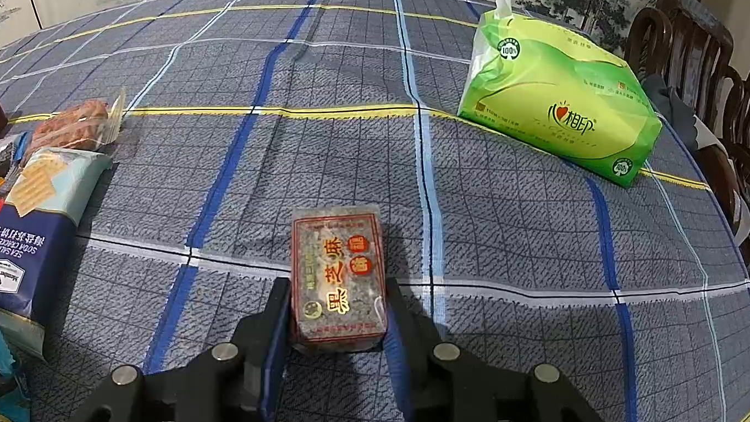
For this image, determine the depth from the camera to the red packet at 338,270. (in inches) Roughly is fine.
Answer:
Looks like 4 inches.
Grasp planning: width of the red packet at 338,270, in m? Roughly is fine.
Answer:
That'd be about 0.03 meters.
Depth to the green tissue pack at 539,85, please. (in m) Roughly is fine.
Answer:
0.16 meters or so.
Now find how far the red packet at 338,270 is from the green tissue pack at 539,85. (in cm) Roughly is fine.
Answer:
I'd say 15 centimeters.
